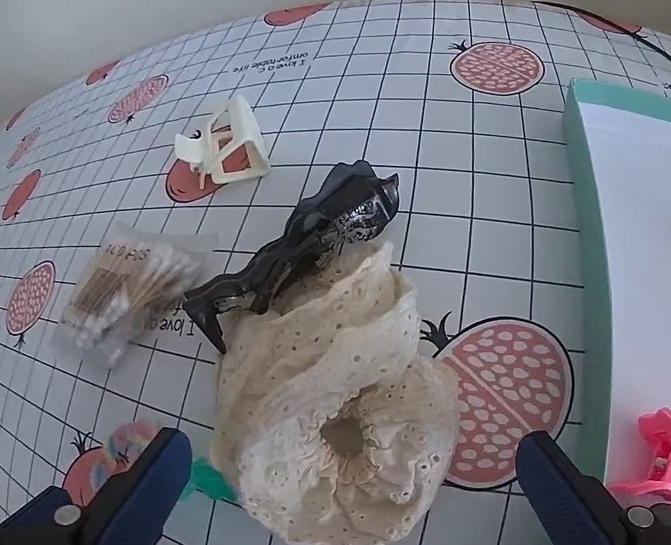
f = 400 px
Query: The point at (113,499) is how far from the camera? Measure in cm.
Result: The point at (113,499) sits about 6.6 centimetres away.
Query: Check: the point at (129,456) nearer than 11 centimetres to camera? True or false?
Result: false
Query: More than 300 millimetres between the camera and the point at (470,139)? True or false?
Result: false
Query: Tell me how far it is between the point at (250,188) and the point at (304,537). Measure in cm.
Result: 17.9 centimetres or so.
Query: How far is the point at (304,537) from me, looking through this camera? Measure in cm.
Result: The depth is 11.3 centimetres.
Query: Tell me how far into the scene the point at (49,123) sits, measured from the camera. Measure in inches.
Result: Approximately 15.9 inches.
